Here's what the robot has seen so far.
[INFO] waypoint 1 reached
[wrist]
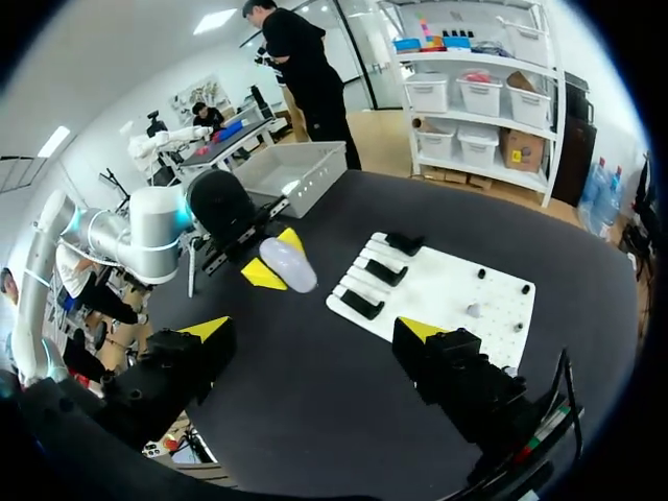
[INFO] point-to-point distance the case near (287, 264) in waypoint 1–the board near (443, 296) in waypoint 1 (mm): 224
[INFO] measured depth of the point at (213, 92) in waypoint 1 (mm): 3345
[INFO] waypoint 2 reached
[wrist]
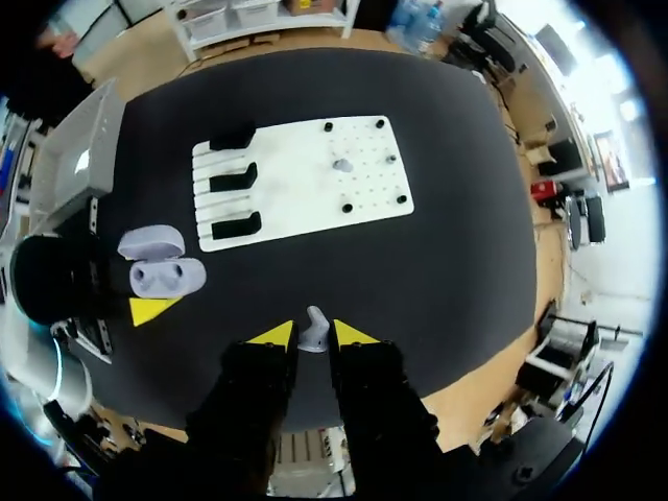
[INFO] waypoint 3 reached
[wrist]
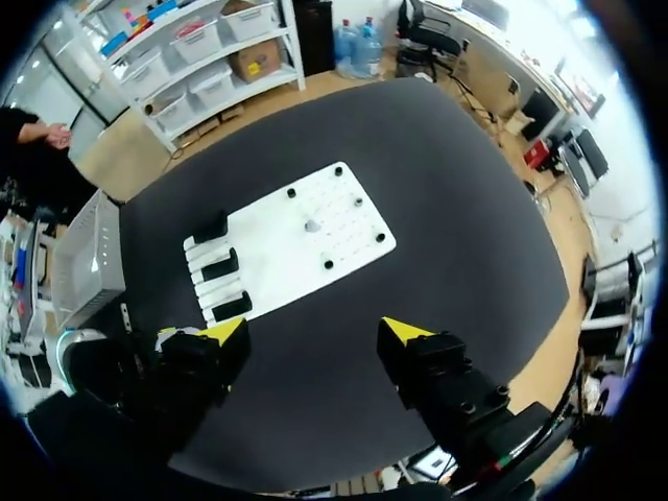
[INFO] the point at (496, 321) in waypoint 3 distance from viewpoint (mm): 257
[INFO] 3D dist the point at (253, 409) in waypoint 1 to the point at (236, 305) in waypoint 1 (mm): 201
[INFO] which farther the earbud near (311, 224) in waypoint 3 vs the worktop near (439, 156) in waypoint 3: worktop
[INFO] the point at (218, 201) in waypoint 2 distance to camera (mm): 265
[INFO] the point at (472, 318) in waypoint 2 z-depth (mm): 309
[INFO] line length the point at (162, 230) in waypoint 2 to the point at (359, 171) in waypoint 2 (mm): 252
